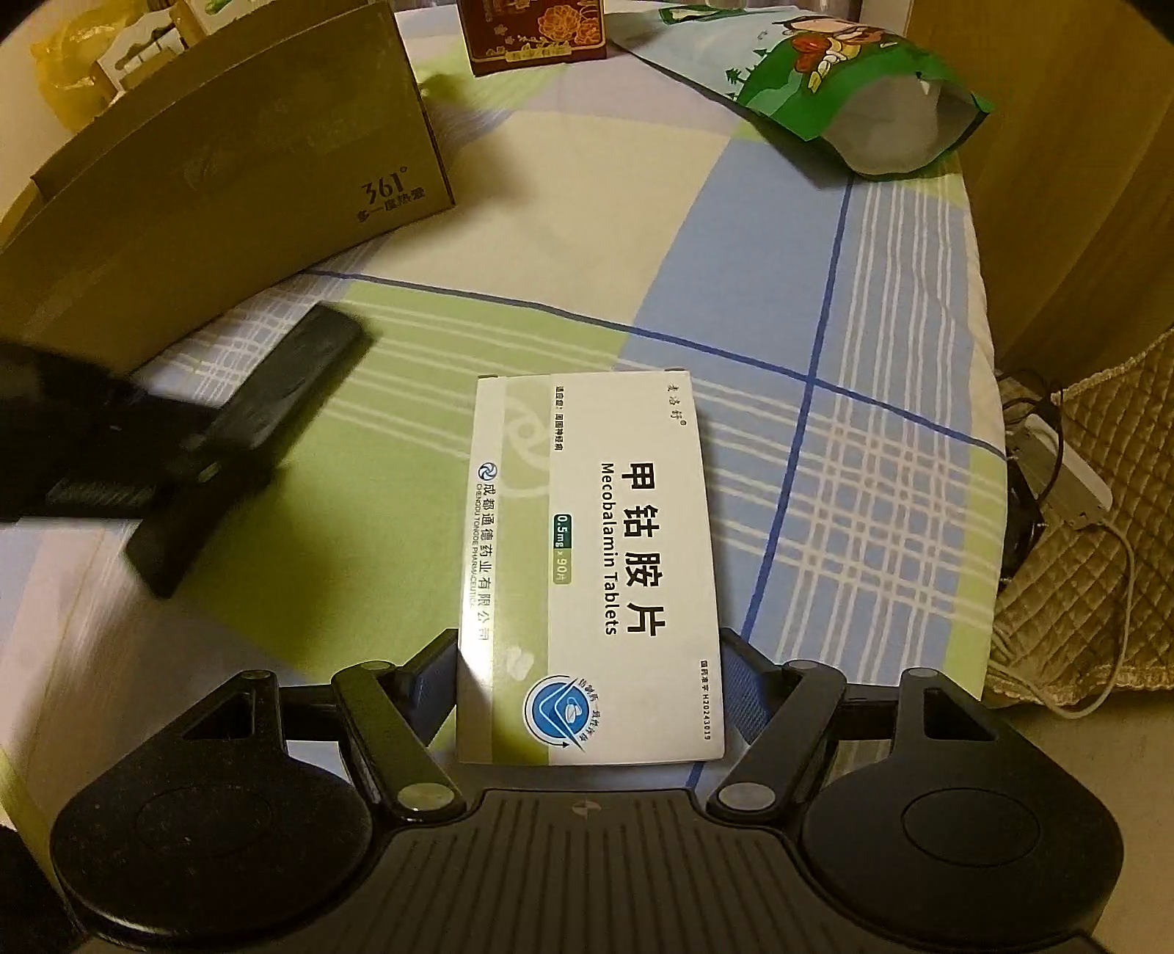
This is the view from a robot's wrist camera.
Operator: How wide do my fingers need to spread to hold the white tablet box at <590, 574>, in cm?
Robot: 6 centimeters
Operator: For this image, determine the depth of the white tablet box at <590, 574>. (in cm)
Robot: 13 centimeters
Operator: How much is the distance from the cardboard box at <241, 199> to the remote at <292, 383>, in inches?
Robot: 4 inches
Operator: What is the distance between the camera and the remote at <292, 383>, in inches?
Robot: 8 inches
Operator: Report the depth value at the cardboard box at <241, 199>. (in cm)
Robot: 19 centimeters
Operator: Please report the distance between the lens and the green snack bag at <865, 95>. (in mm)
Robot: 195 millimeters
